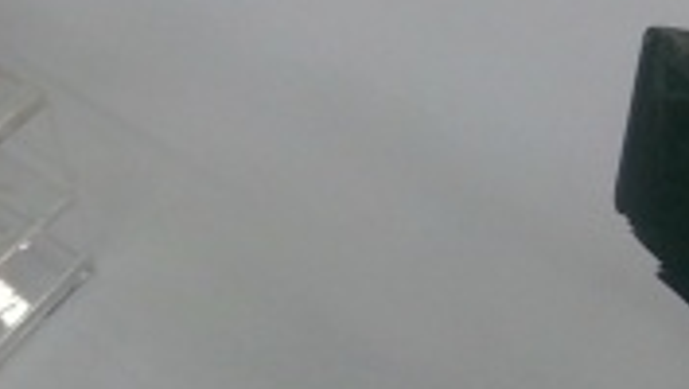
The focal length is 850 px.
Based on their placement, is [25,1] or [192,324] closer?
[192,324]

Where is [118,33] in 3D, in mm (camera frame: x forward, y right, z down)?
(293, -81, -58)

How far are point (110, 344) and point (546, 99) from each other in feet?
0.52

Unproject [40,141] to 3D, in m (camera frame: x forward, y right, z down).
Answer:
(0.258, -0.096, -0.016)

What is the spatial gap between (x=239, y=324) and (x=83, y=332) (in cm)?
4.1

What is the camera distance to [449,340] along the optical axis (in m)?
0.23

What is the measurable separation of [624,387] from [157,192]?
0.14 metres

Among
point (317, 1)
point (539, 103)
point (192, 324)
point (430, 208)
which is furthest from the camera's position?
point (317, 1)

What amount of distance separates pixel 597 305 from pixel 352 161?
3.11 inches

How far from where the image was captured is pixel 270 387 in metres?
0.22

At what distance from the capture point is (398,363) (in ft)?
0.74

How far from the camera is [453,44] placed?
29.9 cm

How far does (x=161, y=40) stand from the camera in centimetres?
29.2

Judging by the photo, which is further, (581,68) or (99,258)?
(581,68)

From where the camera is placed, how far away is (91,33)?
29.2cm

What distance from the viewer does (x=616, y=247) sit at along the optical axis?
252 millimetres

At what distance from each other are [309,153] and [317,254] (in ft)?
0.12

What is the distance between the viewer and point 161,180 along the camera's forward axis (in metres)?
0.26

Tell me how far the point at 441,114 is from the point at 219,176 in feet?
0.25

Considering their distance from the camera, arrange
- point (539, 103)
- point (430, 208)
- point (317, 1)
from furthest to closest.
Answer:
1. point (317, 1)
2. point (539, 103)
3. point (430, 208)

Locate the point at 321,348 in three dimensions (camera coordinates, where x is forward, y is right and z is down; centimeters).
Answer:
(22.6, -0.7, 3.9)

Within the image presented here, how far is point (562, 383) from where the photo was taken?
22.6 centimetres

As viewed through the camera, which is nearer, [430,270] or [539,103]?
[430,270]
